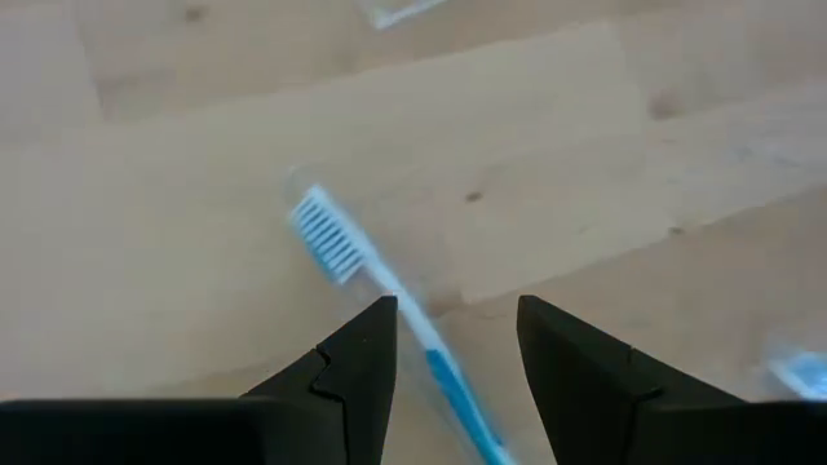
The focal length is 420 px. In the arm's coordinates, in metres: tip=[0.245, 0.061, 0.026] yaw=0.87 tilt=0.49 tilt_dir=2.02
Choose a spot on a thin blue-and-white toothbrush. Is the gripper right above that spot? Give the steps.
Thin blue-and-white toothbrush: pixel (411, 310)
Spot straight below the gripper: (425, 302)
Gap right in the picture ≈ -0.004 m
Gap up in the picture ≈ -0.002 m
Picture right, in the arm's axes = (cos(yaw), sin(yaw)) = (cos(0.87), sin(0.87)) = (0.645, 0.764)
Picture up, in the arm's axes = (-sin(yaw), cos(yaw)) = (-0.764, 0.645)
Move = gap right × picture right + gap up × picture up = -0.004 × (0.645, 0.764) + (-0.002) × (-0.764, 0.645) = (-0.001, -0.004) m
New position = tip + move = (0.245, 0.061) + (-0.001, -0.004) = (0.244, 0.057) m
Distance to move = √((-0.001)² + (-0.004)²) = 0.004 m
Lined up (within 0.02 m)? 0.004 < 0.02, so yes
